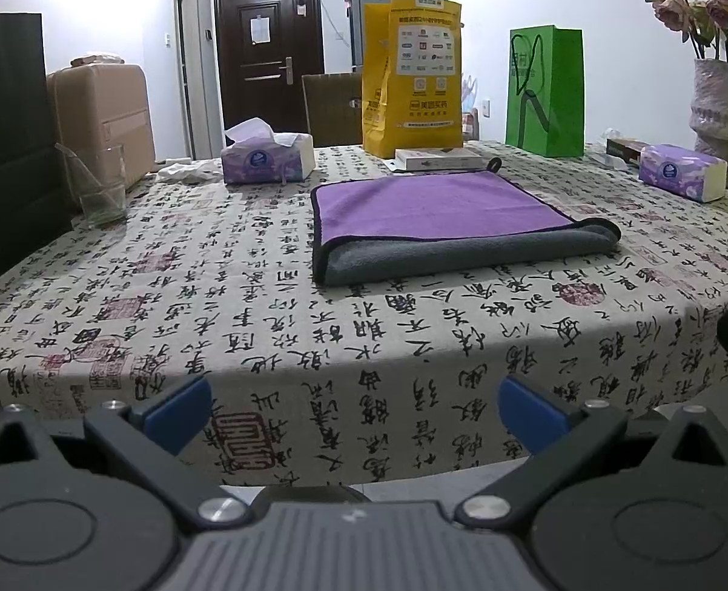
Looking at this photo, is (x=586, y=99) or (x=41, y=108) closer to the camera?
(x=41, y=108)

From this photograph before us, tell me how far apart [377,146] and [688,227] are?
0.572 m

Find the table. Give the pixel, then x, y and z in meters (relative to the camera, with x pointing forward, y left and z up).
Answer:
[237, 299], at (0.352, 0.100, -0.004)

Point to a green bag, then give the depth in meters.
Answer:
(546, 90), 0.777 meters

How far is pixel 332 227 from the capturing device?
0.473 meters

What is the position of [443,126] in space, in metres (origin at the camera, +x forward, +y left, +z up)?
(0.815, -0.152, 0.320)

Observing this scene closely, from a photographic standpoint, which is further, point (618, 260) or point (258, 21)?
point (258, 21)

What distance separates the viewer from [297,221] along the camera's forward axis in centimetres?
51.9

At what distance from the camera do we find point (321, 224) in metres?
0.476

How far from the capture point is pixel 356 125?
145.2cm

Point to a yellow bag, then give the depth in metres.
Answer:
(413, 75), 0.742 metres

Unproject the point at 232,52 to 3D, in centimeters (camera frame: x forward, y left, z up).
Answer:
(426.0, 142.8, 261.0)

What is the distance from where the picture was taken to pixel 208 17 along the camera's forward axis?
3943 mm

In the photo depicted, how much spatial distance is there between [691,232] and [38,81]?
0.862 m

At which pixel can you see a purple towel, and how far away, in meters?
[437, 211], 0.512 meters

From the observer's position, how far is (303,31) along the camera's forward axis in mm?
4227

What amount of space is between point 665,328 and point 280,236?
0.380 meters

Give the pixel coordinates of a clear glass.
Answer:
[101,190]

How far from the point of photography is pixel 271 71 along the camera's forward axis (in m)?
4.380

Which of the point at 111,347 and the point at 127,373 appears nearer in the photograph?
the point at 127,373

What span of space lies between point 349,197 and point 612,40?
1.101m

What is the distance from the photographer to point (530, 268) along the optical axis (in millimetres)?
377
